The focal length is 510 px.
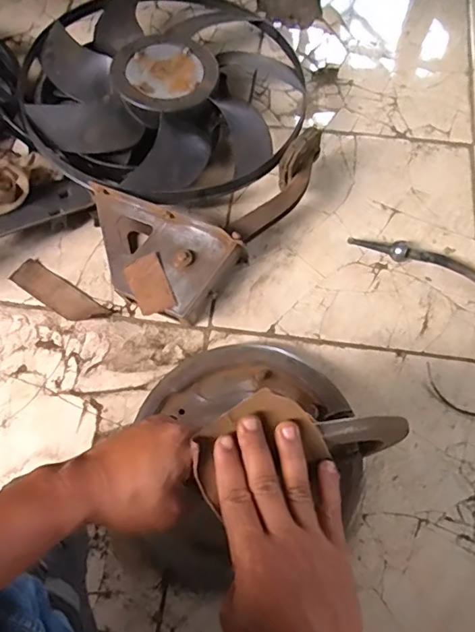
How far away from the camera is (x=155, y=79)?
790 mm

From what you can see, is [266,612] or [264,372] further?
[264,372]

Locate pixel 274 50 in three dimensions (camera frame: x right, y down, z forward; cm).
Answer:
(6.9, -49.7, 94.6)

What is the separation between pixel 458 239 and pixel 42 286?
2.128 feet

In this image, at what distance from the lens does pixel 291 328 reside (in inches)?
29.54

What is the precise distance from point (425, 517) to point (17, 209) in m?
0.715

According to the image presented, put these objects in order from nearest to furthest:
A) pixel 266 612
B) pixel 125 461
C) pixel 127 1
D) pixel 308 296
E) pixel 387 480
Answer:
pixel 266 612 < pixel 125 461 < pixel 387 480 < pixel 308 296 < pixel 127 1

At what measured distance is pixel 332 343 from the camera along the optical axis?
0.740 m

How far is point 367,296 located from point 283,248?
151 mm

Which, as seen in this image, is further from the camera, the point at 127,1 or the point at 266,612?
the point at 127,1

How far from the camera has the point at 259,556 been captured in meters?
0.311

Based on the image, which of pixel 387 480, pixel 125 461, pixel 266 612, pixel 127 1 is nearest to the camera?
pixel 266 612

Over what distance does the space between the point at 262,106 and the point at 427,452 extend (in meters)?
0.640

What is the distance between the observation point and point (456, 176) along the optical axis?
2.726ft

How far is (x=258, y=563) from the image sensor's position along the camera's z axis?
1.012 ft

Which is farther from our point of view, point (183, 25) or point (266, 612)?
point (183, 25)

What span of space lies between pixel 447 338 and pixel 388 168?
30.7 centimetres

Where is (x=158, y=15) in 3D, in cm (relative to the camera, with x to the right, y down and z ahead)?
(-15.3, -58.7, 98.6)

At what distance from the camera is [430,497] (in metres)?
0.660

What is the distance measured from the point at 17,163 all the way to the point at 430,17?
0.784 m

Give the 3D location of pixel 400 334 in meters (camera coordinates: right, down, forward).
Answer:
(0.240, 0.027, 0.744)

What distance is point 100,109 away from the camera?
776 millimetres

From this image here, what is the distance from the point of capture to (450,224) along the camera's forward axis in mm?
804
